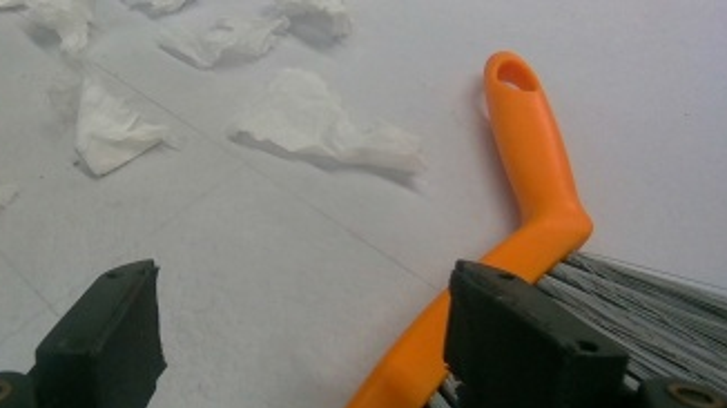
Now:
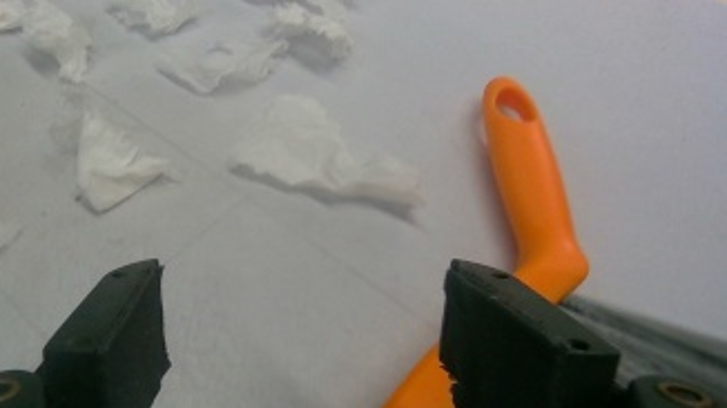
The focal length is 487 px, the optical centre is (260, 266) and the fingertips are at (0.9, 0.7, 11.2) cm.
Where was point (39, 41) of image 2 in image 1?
[40, 14]
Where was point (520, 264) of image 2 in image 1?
[523, 223]
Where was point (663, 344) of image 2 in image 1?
[669, 298]
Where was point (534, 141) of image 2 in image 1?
[535, 109]
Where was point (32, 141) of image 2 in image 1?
[31, 110]
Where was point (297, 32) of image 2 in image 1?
[298, 10]
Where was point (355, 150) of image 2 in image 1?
[356, 119]
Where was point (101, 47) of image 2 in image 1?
[102, 24]
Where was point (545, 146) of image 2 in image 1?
[547, 114]
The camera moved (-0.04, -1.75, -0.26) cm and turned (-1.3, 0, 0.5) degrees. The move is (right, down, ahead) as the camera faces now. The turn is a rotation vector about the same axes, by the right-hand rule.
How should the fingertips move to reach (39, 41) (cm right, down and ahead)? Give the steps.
Same point in image 1: (40, 14)
Lens distortion: small
Without the rotation = (40, 14) rotated by (1.3, 0, -0.5) degrees = (35, 2)
Parallax in y = 2 - 41 = -39 px
Pixels from centre = 2 - 266 = -264 px
Depth = (focal length * move down - pixels from centre * move ahead) / parallax = (487 * (-1.75) - (-264) * (-0.26)) / (-39) = (-852.25 - 68.64) / (-39) = -920.89 / (-39) = 23.6 cm
Right of the camera: about -10.8 cm
Down from the camera: about -11.1 cm
Offset = (right, down, depth) - fingertips = (-10.8, -11.1, 23.6) - (0.9, 0.7, 11.2) = (-11.7, -11.8, 12.4) cm
Is that point where the fingertips would close? no
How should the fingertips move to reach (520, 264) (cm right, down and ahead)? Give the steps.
Same point in image 1: (523, 223)
Lens distortion: small
Without the rotation = (523, 223) rotated by (1.3, 0, -0.5) degrees = (523, 210)
Parallax in y = 210 - 264 = -54 px
Pixels from centre = 210 - 266 = -56 px
Depth = (focal length * move down - pixels from centre * move ahead) / parallax = (487 * (-1.75) - (-56) * (-0.26)) / (-54) = (-852.25 - 14.56) / (-54) = -866.81 / (-54) = 16.1 cm
Right of the camera = (x - centre x) * depth / focal length = (520 - 260) * 16.1 / 487 = 8.6 cm
Down from the camera = (y - centre y) * depth / focal length = (264 - 266) * 16.1 / 487 = -0.1 cm
Offset = (right, down, depth) - fingertips = (8.6, -0.1, 16.1) - (0.9, 0.7, 11.2) = (7.7, -0.8, 4.9) cm
Is that point where the fingertips would close? no
